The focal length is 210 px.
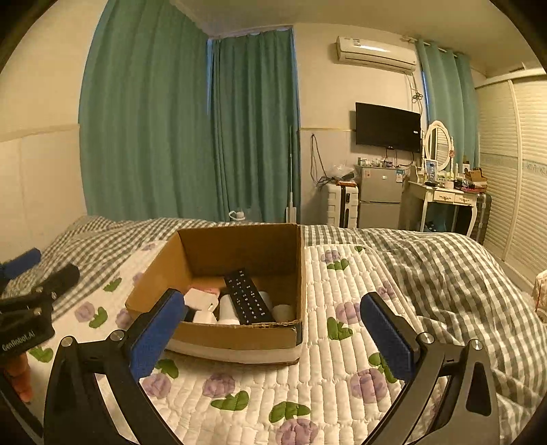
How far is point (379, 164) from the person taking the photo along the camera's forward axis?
1677 mm

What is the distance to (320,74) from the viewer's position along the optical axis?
68.33 inches

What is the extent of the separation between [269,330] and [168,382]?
178mm

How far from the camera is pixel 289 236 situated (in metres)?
0.352

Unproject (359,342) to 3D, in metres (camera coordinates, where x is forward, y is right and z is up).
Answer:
(0.235, 0.114, -0.149)

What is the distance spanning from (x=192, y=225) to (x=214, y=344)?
0.462m

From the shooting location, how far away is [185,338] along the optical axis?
208 mm

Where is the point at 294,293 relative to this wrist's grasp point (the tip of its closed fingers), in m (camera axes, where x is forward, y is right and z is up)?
(0.222, 0.035, -0.072)

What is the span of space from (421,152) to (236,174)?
6.711 feet

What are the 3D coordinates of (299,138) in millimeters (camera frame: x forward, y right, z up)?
(2009, 267, 933)

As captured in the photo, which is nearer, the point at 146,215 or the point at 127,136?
the point at 127,136

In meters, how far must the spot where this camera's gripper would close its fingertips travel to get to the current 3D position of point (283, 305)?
0.185

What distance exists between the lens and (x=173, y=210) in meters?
1.505

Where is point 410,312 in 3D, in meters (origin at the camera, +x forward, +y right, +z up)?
(0.236, 0.194, -0.117)

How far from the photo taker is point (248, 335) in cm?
19.3

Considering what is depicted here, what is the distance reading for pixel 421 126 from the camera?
1650 mm

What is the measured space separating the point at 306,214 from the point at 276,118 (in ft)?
3.552

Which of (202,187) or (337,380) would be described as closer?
(337,380)

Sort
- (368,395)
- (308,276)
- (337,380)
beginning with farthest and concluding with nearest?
(308,276) → (337,380) → (368,395)

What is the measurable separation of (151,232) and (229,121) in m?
1.950

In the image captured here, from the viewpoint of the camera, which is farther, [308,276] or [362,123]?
[362,123]

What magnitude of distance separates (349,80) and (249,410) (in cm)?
246.0

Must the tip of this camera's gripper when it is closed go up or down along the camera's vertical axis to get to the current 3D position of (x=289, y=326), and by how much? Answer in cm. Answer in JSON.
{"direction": "down", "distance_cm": 5.5}

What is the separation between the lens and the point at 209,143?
208.1 centimetres

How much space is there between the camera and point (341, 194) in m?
1.683

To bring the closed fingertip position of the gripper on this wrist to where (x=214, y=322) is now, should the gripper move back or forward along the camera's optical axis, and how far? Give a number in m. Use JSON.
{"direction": "forward", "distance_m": 0.131}

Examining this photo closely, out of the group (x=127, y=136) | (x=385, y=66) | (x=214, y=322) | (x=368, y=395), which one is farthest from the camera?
(x=385, y=66)
